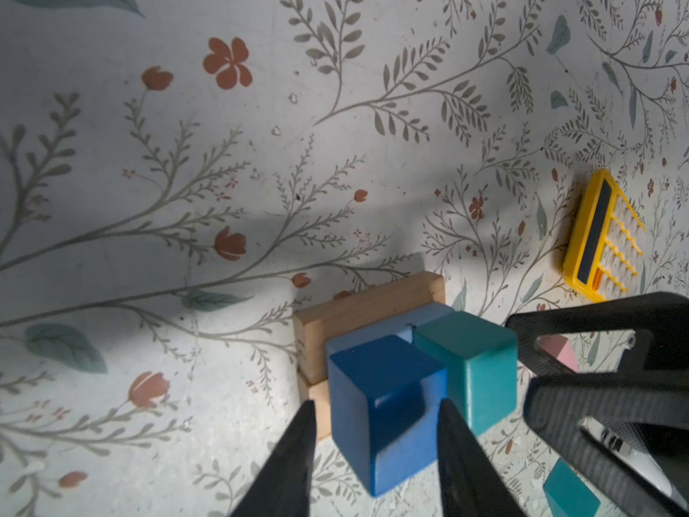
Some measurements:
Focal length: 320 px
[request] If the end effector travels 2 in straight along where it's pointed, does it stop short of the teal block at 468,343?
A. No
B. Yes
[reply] A. No
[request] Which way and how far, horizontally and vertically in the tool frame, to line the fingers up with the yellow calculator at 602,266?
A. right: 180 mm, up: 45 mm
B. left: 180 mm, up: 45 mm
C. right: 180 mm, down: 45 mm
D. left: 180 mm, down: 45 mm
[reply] C. right: 180 mm, down: 45 mm
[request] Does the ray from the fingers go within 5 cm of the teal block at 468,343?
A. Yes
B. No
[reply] A. Yes
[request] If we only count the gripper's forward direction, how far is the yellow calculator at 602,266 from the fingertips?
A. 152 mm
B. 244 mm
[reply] A. 152 mm
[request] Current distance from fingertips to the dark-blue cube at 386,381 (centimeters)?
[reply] 1.1 cm
